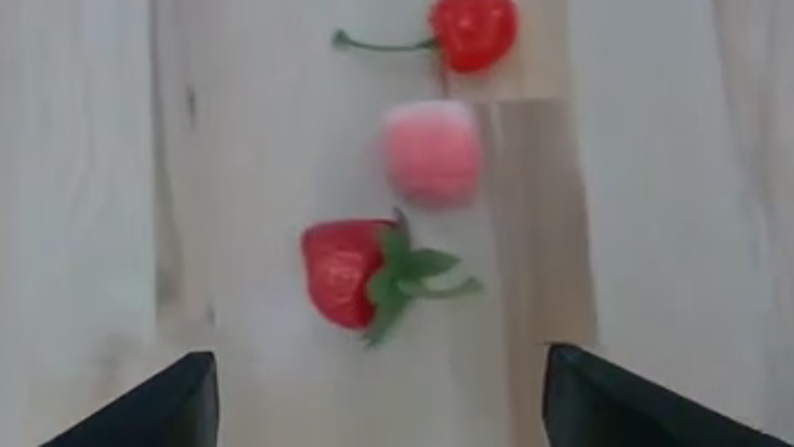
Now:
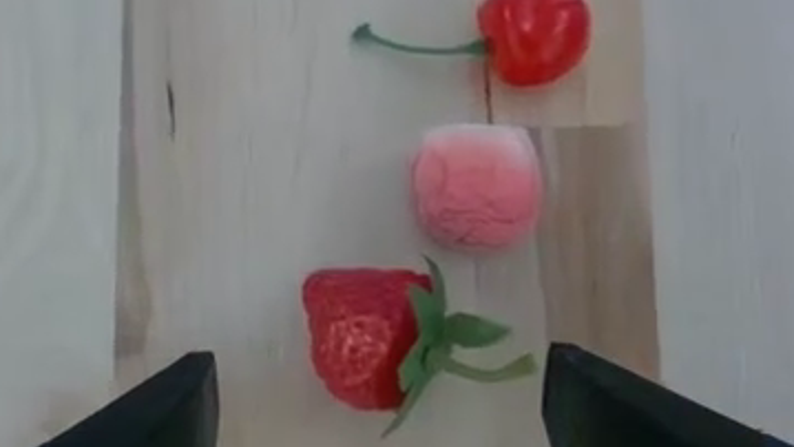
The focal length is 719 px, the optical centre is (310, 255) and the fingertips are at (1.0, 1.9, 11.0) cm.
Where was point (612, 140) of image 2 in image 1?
[545, 111]
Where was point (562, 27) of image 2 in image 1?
[495, 23]
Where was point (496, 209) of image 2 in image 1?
[449, 167]
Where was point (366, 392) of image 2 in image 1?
[346, 309]
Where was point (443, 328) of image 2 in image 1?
[409, 262]
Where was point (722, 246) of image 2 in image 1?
[641, 191]
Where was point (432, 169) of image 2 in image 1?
[396, 139]
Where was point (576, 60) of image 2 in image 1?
[507, 49]
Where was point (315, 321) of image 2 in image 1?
[309, 264]
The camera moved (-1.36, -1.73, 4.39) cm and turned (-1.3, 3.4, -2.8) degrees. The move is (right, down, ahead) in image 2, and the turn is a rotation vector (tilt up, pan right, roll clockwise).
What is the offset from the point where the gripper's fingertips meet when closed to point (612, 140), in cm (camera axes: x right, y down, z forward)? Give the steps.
In image 1: (545, 111)
Lens distortion: small
Corrected for the turn = (545, 111) rotated by (1.3, -3.4, 2.8) degrees = (507, 107)
Shift in x = 507 − 612 = -105 px
Pixels from centre = 507 − 310 = 197 px
Depth = (focal length × move right − pixels from centre × move ahead) ÷ shift = (719 × (-1.36) − 197 × 4.39) ÷ (-105) = (-977.84 − 864.83) ÷ (-105) = -1842.67 ÷ (-105) = 17.5 cm
Right of the camera = (x − centre x) × depth ÷ focal length = (612 − 310) × 17.5 ÷ 719 = 7.4 cm
Down from the camera = (y − centre y) × depth ÷ focal length = (140 − 255) × 17.5 ÷ 719 = -2.8 cm
From the fingertips = (right, down, depth) − fingertips = (7.4, -2.8, 17.5) − (1.0, 1.9, 11.0) = (6.4, -4.7, 6.5) cm
Between the fingers? no
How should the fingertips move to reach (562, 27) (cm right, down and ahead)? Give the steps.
In image 1: (495, 23)
Lens distortion: small
Corrected for the turn = (495, 23) rotated by (1.3, -3.4, 2.8) degrees = (463, 16)
Shift in x = 463 − 562 = -99 px
Pixels from centre = 463 − 310 = 153 px
Depth = (focal length × move right − pixels from centre × move ahead) ÷ shift = (719 × (-1.36) − 153 × 4.39) ÷ (-99) = (-977.84 − 671.67) ÷ (-99) = -1649.51 ÷ (-99) = 16.7 cm
Right of the camera = (x − centre x) × depth ÷ focal length = (562 − 310) × 16.7 ÷ 719 = 5.9 cm
Down from the camera = (y − centre y) × depth ÷ focal length = (27 − 255) × 16.7 ÷ 719 = -5.3 cm
From the fingertips = (right, down, depth) − fingertips = (5.9, -5.3, 16.7) − (1.0, 1.9, 11.0) = (4.9, -7.2, 5.7) cm
Between the fingers? no
